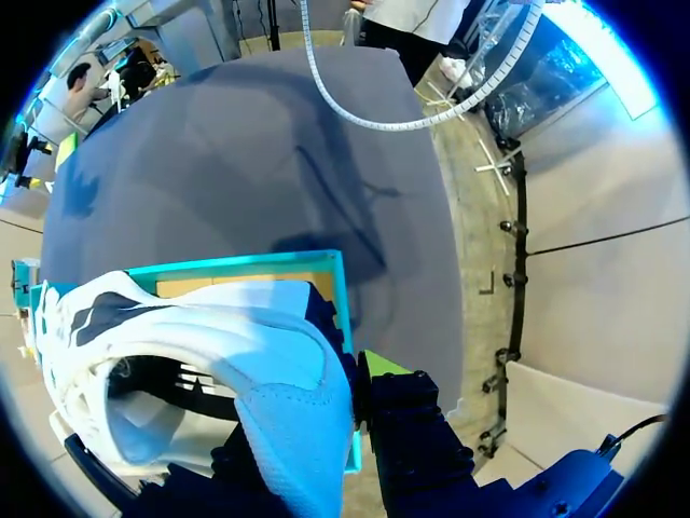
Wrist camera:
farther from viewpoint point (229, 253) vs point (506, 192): point (506, 192)
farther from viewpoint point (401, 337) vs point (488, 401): point (488, 401)
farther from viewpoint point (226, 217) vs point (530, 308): point (530, 308)
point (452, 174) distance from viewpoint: 126.7 centimetres
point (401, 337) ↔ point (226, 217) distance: 38.0 centimetres
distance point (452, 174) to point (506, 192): 49.2 centimetres
